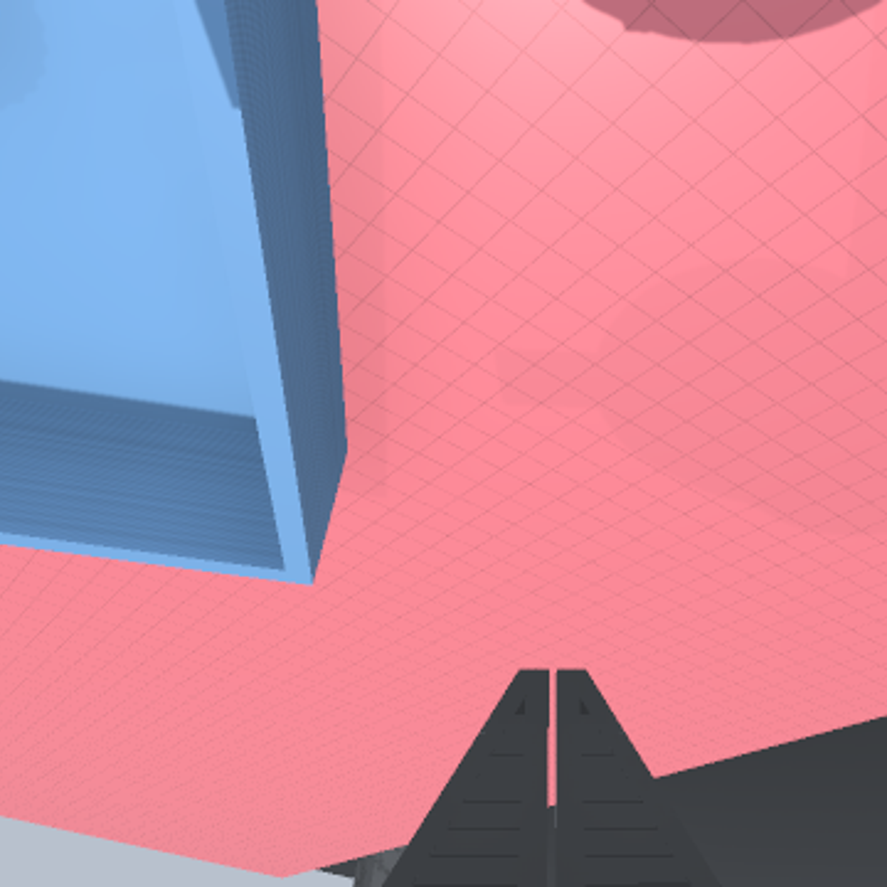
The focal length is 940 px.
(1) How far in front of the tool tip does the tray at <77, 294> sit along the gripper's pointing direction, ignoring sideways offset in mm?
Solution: about 126 mm
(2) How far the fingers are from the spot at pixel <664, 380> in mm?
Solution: about 132 mm
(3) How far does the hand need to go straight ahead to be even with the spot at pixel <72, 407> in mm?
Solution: about 142 mm
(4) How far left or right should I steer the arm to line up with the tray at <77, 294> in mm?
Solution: left: 118 mm
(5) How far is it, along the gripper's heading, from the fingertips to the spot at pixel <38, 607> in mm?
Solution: about 195 mm
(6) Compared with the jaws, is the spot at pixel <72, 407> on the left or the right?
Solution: left
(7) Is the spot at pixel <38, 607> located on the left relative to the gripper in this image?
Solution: yes
